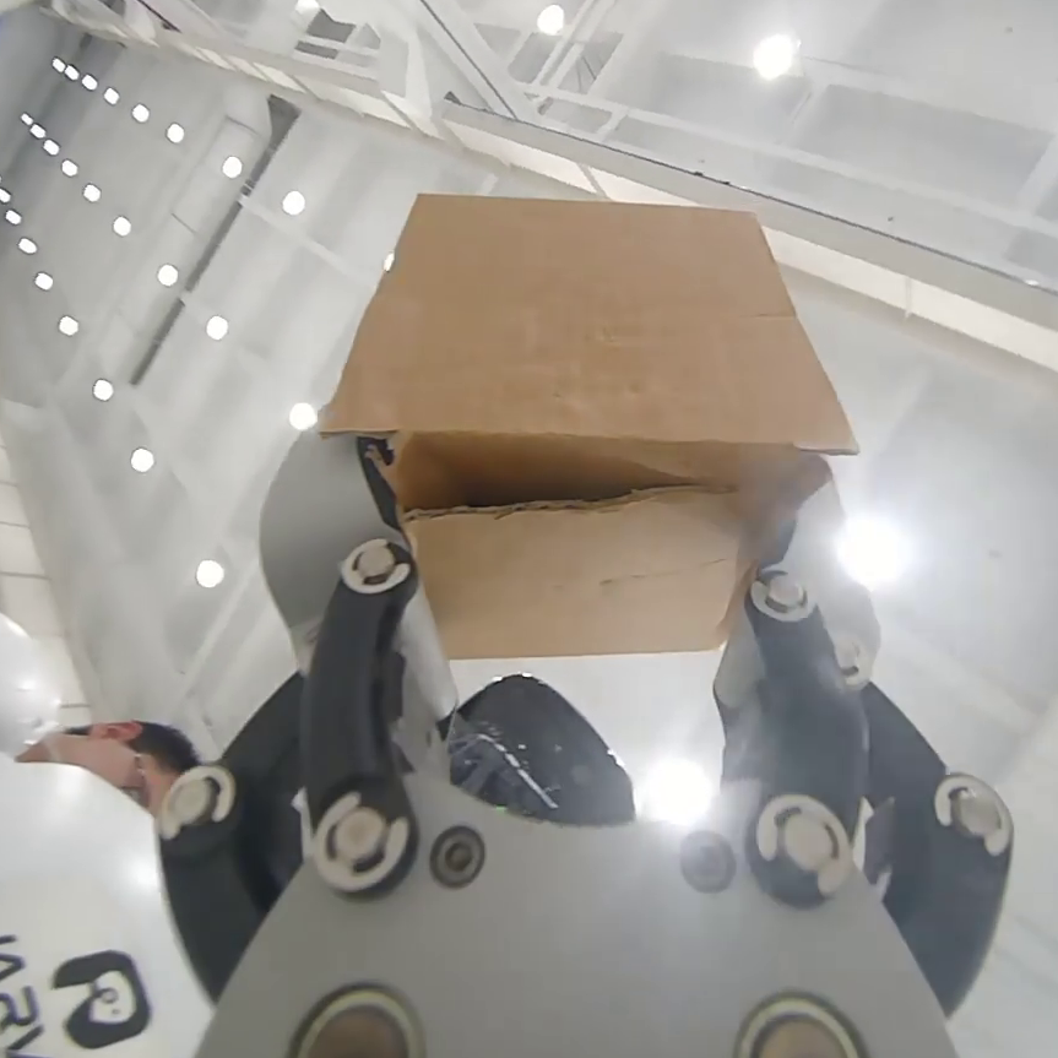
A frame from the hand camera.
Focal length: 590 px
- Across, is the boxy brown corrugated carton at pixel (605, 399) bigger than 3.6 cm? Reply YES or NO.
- YES.
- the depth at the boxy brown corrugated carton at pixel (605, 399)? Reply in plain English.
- From where the picture was taken, the boxy brown corrugated carton at pixel (605, 399) is about 9.8 cm away.
